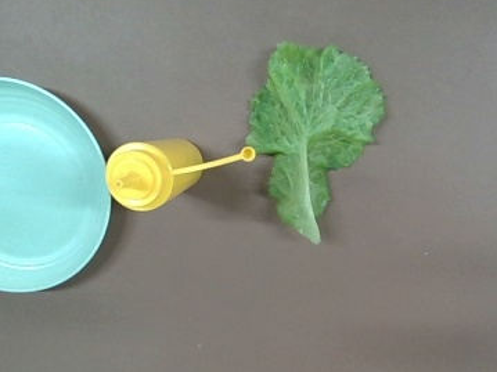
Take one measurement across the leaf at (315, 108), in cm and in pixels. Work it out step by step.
Real size ≈ 13.9 cm
Edges: (271, 195), (344, 54)
Size in the image = √((344 − 271)² + (195 − 54)²) = 159 px
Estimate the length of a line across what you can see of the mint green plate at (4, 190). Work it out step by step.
Real size ≈ 19.8 cm
Edges: (5, 78), (5, 291)
Size in the image = 291 − 78 = 213 px
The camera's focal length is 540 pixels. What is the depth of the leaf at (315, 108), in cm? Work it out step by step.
Distance from the camera = focal length × real size ÷ size in the image = 540 × 13.9 ÷ 159 = 47.2 cm
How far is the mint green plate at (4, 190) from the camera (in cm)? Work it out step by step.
Distance from the camera = focal length × real size ÷ size in the image = 540 × 19.8 ÷ 213 = 50.2 cm
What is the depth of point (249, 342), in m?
0.545
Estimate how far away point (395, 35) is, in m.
0.470
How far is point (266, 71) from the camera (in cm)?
48.2
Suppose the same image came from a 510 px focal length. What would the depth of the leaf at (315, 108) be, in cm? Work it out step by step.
Distance from the camera = focal length × real size ÷ size in the image = 510 × 13.9 ÷ 159 = 44.6 cm
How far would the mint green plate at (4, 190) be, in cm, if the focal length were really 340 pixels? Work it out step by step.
Distance from the camera = focal length × real size ÷ size in the image = 340 × 19.8 ÷ 213 = 31.6 cm
